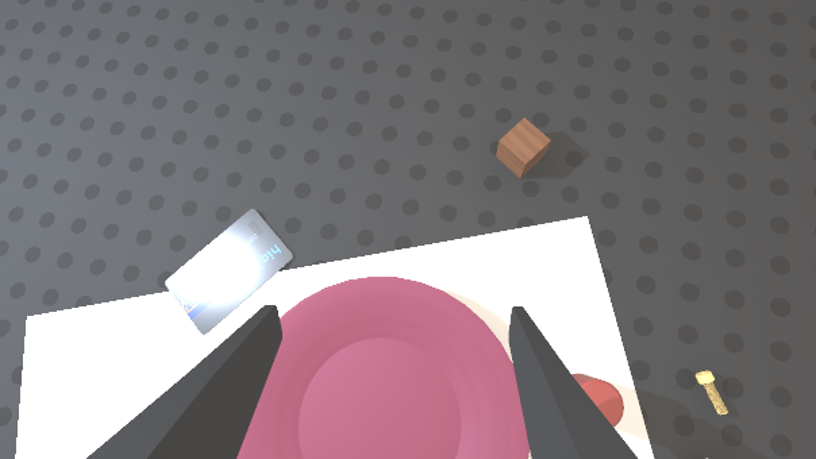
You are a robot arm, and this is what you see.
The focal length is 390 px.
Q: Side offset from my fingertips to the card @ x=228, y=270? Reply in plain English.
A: Measured sideways from the fingers, the position of the card @ x=228, y=270 is 0.139 metres left.
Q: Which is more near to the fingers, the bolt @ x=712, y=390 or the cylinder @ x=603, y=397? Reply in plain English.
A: For the bolt @ x=712, y=390 versus the cylinder @ x=603, y=397, the item nearer the tool tip is the cylinder.
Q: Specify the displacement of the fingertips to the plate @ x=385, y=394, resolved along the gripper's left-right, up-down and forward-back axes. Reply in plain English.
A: My fingers reach the plate @ x=385, y=394 once I move 0.018 metres left, 0.119 metres down and 0.074 metres forward.
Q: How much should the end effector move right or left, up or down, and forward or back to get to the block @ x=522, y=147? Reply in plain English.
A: For the jaws to reach the block @ x=522, y=147, they need to travel 0.077 metres right, 0.026 metres up and 0.160 metres forward.
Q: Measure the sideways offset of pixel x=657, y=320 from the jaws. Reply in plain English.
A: The left/right gap between the gripper fingers and pixel x=657, y=320 measures 0.167 metres right.
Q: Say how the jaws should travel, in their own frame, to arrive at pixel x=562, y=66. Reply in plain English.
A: To land the fingertips on pixel x=562, y=66, translate the gripper 0.119 metres right, 0.075 metres up and 0.230 metres forward.
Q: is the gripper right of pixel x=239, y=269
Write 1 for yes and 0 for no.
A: 1
